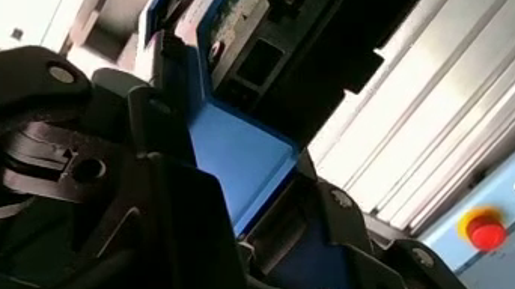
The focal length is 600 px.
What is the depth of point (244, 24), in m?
0.135
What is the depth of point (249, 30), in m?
0.129
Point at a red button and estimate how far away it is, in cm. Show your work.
Location: (484, 232)
Edge pixels: (474, 245), (499, 219)
Apparent size = sqrt((499 - 474)**2 + (245 - 219)**2) = 36 px
Physical size ~ 3.0 cm
Distance from the camera = focal length * physical size / apparent size = 600 * 3.0 / 36 = 50.0 cm
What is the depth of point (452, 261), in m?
0.535
